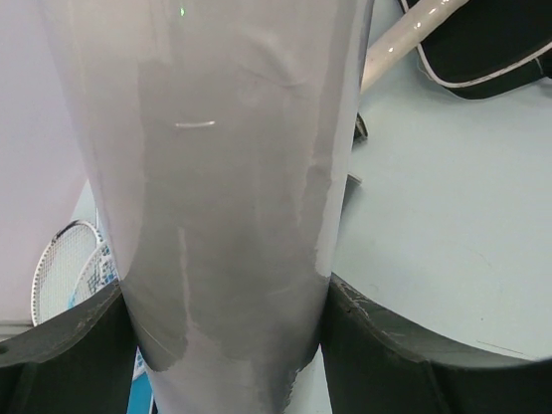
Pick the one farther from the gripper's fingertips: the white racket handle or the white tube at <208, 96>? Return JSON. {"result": "white racket handle"}
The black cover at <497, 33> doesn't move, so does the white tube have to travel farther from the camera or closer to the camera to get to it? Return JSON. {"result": "farther"}
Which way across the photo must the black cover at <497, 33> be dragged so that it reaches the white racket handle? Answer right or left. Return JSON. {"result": "left"}
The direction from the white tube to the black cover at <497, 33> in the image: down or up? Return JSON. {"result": "up"}
